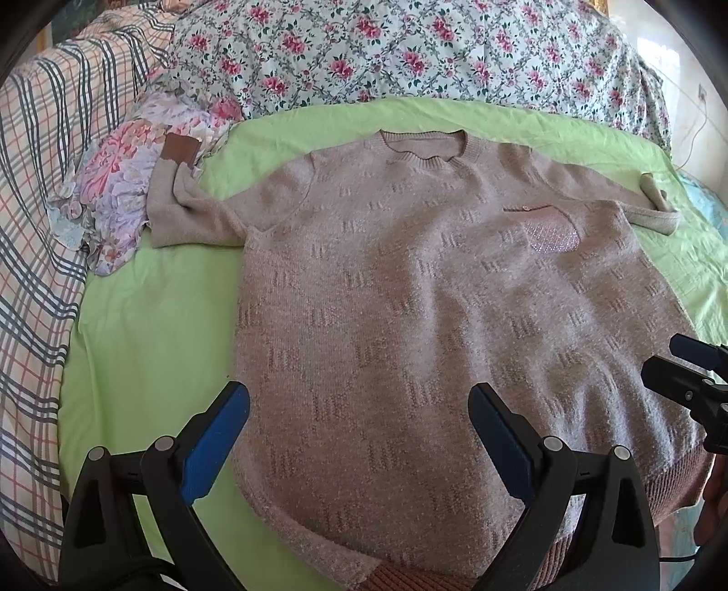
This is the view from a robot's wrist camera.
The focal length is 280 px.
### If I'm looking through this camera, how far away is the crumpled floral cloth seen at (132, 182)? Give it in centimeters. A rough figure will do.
32cm

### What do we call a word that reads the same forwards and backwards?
A word that reads the same in both directions is called a palindrome.

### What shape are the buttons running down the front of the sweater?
The sweater has no buttons down its front; it is a pullover with a round neck.

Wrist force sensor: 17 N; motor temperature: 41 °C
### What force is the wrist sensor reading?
17 N

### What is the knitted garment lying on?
A green sheet

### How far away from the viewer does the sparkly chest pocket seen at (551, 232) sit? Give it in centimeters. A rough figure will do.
26cm

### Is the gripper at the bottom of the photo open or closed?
It is open

